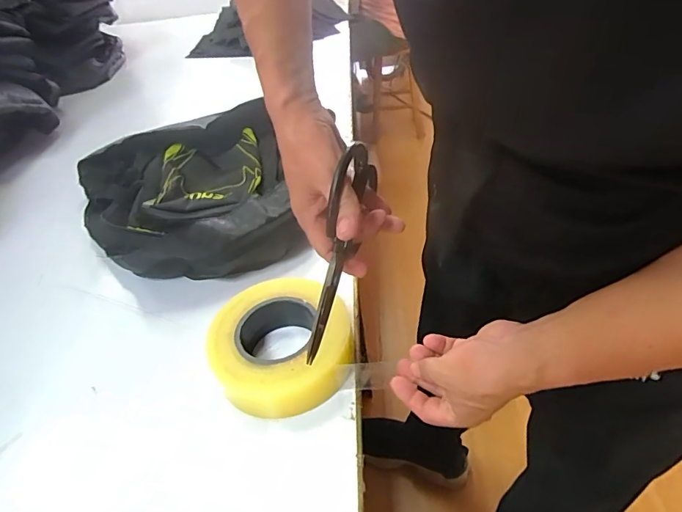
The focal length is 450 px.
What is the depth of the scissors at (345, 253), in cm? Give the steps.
Opposite edges: (367, 147), (306, 360)
True span across the view ≈ 18.4 cm
Span in pixels = √((367 − 306)² + (360 − 147)²) = 222 px
Distance = focal length × true span / span in pixels = 450 × 18.4 / 222 = 37.3 cm
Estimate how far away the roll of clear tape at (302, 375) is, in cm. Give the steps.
Opposite edges: (209, 366), (393, 366)
True span across the view ≈ 18.9 cm
Span in pixels = 393 − 209 = 184 px
Distance = focal length × true span / span in pixels = 450 × 18.9 / 184 = 46.2 cm
